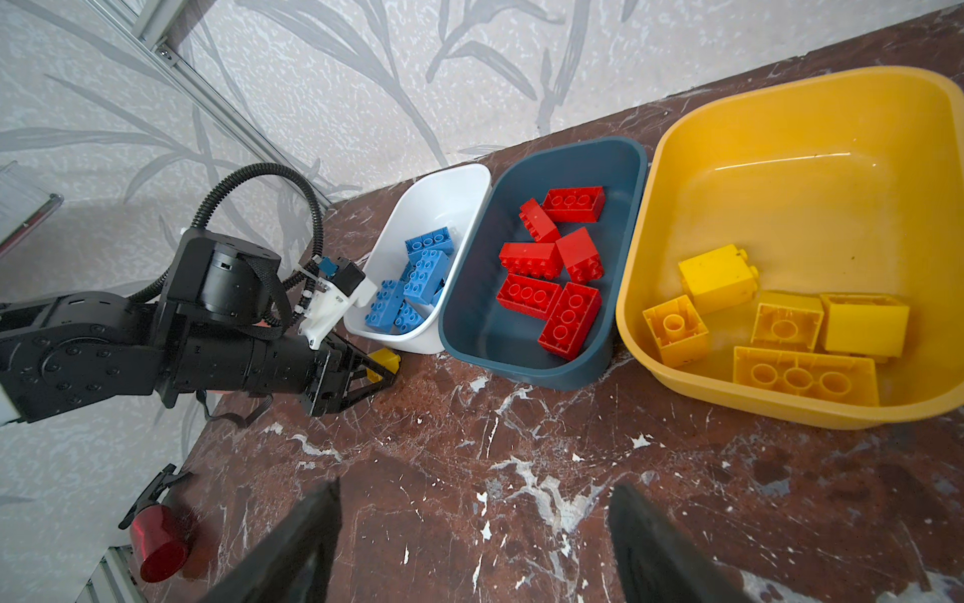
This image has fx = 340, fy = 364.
The forward distance from the fingertips along the approach axis to the small yellow lego at column 383, row 358 is 28 cm.
To line up with the small yellow lego at column 383, row 358, the gripper must shift left.
